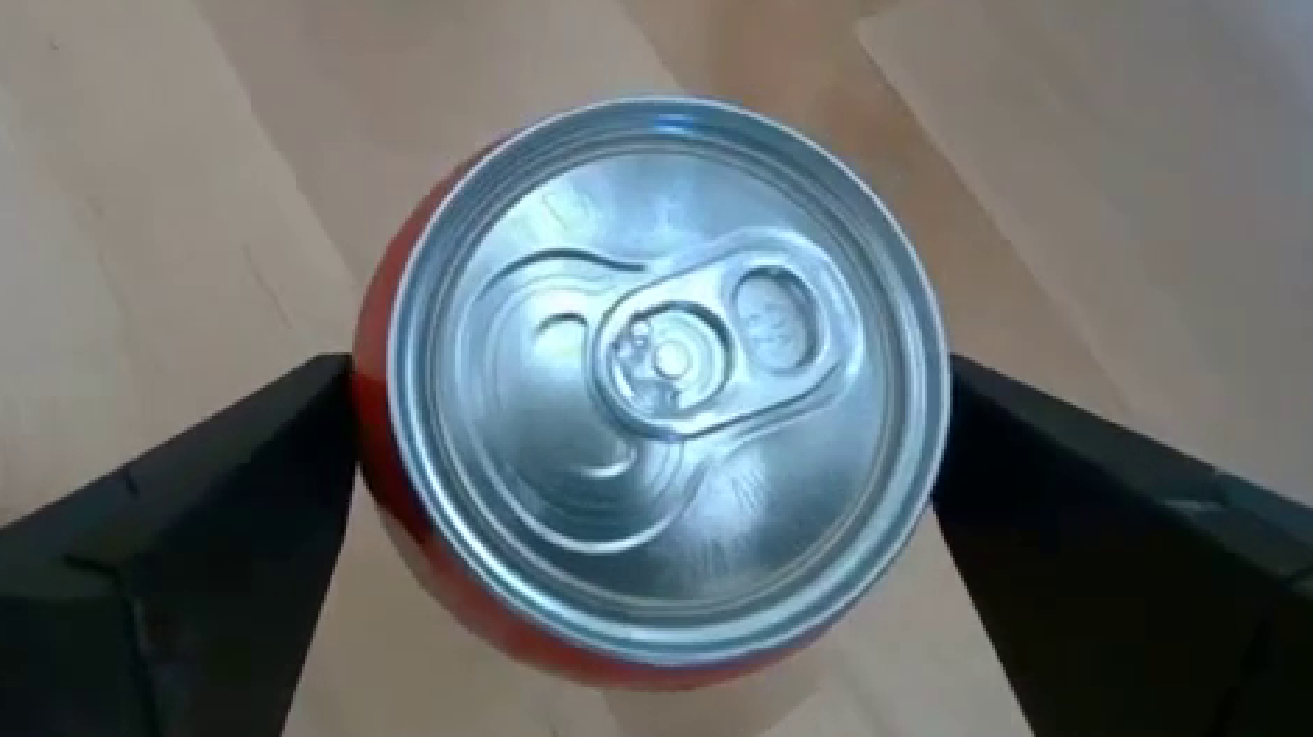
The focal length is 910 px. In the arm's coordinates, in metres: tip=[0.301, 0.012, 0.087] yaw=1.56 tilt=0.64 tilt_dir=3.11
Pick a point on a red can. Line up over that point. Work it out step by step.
Red can: at (649, 378)
Spot straight below the gripper: (646, 399)
Gap right in the picture: about -0.003 m
Gap up in the picture: about 0.000 m
Picture right, in the arm's axes = (cos(yaw), sin(yaw)) = (cos(1.56), sin(1.56)) = (0.011, 1.000)
Picture up, in the arm's axes = (-sin(yaw), cos(yaw)) = (-1.000, 0.011)
Move = gap right * picture right + gap up * picture up = -0.003 * (0.011, 1.000) + 0.000 * (-1.000, 0.011) = (0.000, -0.003) m
Goal = tip + move = (0.301, 0.012) + (0.000, -0.003) = (0.301, 0.009) m
Length of the move = sqrt(0.000^2 + (-0.003)^2) = 0.003 m
Lined up to begin with (within 0.02 m)? 0.003 < 0.02, so yes
